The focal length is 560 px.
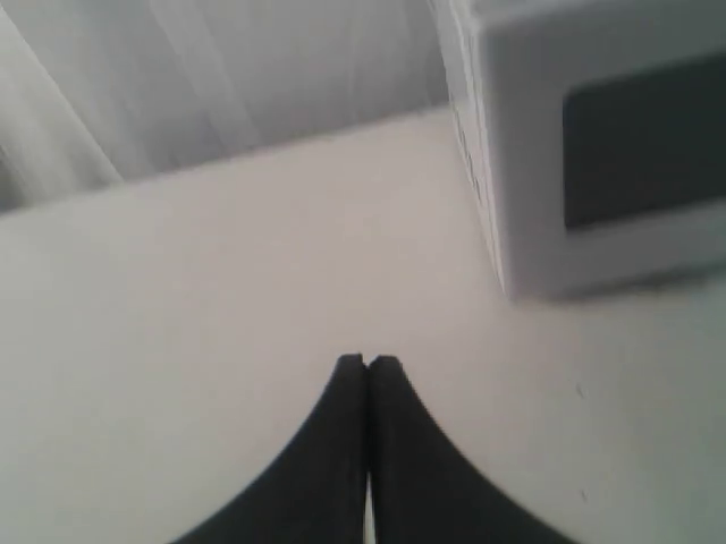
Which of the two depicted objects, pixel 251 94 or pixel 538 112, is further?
pixel 251 94

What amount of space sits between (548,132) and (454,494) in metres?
0.341

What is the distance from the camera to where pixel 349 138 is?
827 millimetres

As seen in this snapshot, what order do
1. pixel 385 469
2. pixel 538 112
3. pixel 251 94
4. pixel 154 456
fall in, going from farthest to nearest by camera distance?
1. pixel 251 94
2. pixel 154 456
3. pixel 538 112
4. pixel 385 469

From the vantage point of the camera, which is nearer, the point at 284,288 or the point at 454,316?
the point at 454,316

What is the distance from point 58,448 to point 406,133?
22.21 inches

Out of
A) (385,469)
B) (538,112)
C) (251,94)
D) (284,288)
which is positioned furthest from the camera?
(251,94)

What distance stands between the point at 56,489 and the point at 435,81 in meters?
0.721

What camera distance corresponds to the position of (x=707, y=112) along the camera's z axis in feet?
1.204

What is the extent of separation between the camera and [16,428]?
54.1cm

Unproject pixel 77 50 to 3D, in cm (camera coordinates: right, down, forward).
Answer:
(-41.9, -29.1, 83.5)

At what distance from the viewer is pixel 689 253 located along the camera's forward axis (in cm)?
46.9

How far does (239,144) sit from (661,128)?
0.716m

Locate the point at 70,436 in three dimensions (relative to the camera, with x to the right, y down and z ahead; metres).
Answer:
(-0.266, 0.175, 0.519)

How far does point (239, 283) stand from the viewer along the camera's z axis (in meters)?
0.633

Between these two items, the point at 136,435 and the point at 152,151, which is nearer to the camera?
the point at 136,435

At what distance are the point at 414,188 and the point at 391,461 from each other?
24.74 inches

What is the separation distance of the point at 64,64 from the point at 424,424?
0.937 meters

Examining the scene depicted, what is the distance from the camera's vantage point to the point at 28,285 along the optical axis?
2.395 feet

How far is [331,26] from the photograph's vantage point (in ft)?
2.692

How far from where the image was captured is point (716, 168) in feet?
1.343

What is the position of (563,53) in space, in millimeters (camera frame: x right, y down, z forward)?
(119, -114, 331)

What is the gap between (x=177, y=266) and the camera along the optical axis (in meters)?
0.685
